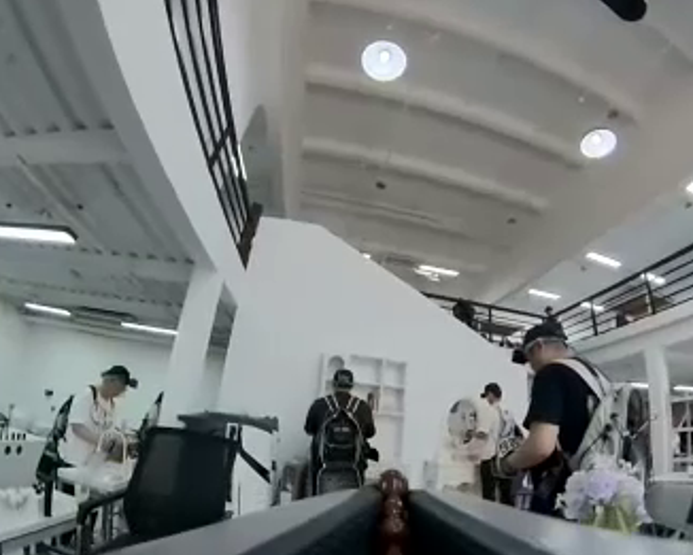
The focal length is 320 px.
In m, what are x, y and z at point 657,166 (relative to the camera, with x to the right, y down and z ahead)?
(5.510, -2.291, 4.235)

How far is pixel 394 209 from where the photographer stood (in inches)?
323.28

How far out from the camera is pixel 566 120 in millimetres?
5208

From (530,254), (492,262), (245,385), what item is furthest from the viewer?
(492,262)

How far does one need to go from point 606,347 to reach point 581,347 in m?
0.585

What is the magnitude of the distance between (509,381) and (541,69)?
525.4 centimetres

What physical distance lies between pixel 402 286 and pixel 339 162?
399.6 cm

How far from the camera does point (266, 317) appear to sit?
4.062 metres

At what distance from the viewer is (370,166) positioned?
282.70 inches

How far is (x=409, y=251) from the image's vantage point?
384.98 inches

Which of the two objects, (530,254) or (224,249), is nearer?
(224,249)

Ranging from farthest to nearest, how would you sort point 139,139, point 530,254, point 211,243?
point 530,254, point 211,243, point 139,139

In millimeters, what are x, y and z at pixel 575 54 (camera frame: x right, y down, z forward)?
(3486, -3797, 4010)

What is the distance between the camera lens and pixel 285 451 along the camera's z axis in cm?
331.0

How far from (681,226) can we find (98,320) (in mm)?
12965

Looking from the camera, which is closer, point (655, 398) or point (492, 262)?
point (655, 398)

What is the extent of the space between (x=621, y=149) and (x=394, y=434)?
690.2 centimetres

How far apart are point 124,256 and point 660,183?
844.2 centimetres

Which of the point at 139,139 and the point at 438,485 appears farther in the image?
the point at 438,485

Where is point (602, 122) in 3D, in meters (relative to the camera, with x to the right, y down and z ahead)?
(4.817, -3.260, 4.943)

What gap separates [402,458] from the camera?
3384 millimetres

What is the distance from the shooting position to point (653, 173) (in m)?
4.325

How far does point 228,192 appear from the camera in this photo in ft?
12.290
